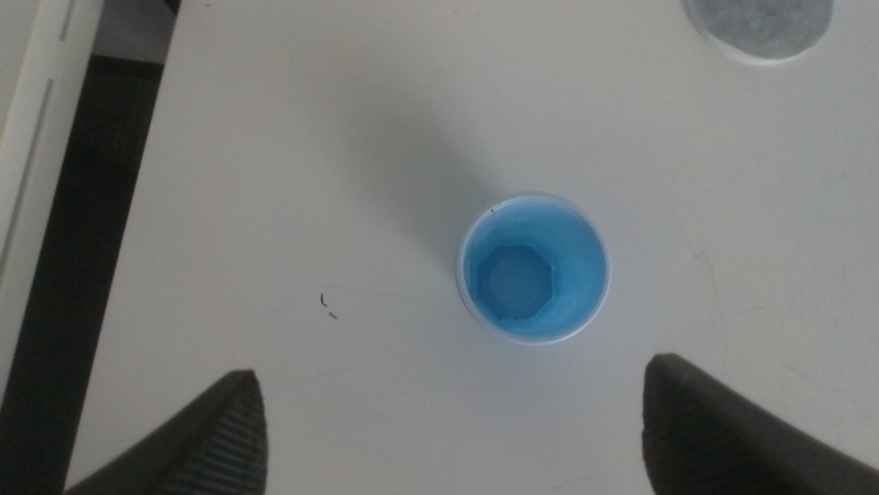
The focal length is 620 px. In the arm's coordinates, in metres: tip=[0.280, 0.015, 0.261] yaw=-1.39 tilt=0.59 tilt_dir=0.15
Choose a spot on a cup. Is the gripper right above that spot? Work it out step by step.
Cup: pixel (532, 256)
Spot straight below the gripper: (449, 384)
Gap right in the image ~ 0.051 m
Gap up in the image ~ 0.070 m
Image right, in the arm's axes = (cos(yaw), sin(yaw)) = (cos(-1.39), sin(-1.39)) = (0.180, -0.984)
Image up, in the arm's axes = (-sin(yaw), cos(yaw)) = (0.984, 0.180)
Move = gap right * image right + gap up * image up = 0.051 * (0.180, -0.984) + 0.070 * (0.984, 0.180) = (0.078, -0.038) m
Goal = tip + move = (0.280, 0.015) + (0.078, -0.038) = (0.358, -0.023) m
Distance to move = sqrt(0.078**2 + (-0.038)**2) = 0.087 m
Lined up (within 0.02 m)? 0.087 >= 0.02, so no
